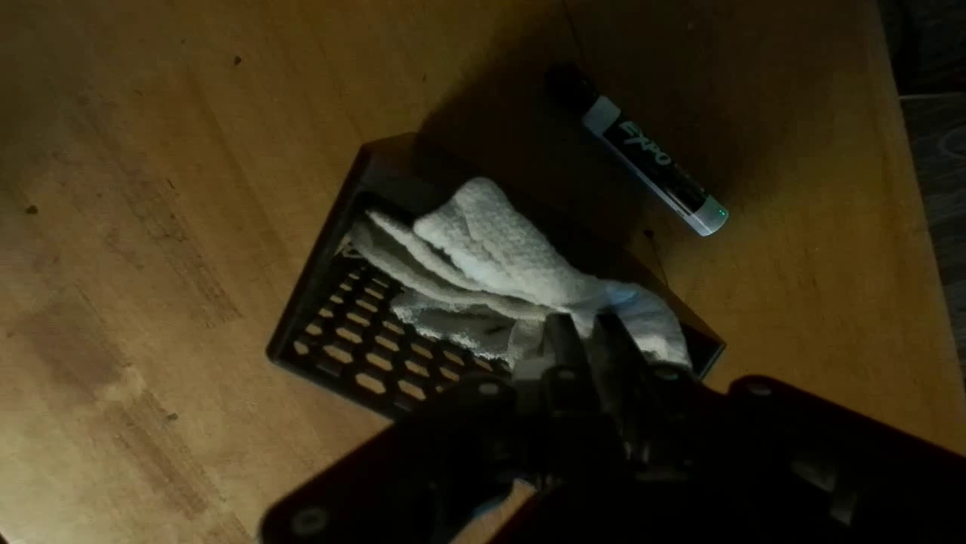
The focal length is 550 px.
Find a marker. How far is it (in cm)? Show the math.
Location: (652, 165)
Edge pixels: (551, 68), (718, 228)
Size in pixels = sqrt((718 - 551)**2 + (228 - 68)**2) = 231 px
Real size ~ 12.0 cm
Distance from the camera = focal length * real size / size in pixels = 550 * 12.0 / 231 = 28.6 cm
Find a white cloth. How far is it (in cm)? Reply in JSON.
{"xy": [484, 273], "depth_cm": 17.0}
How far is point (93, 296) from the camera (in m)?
0.32
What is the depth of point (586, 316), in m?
0.17
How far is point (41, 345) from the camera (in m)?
0.33
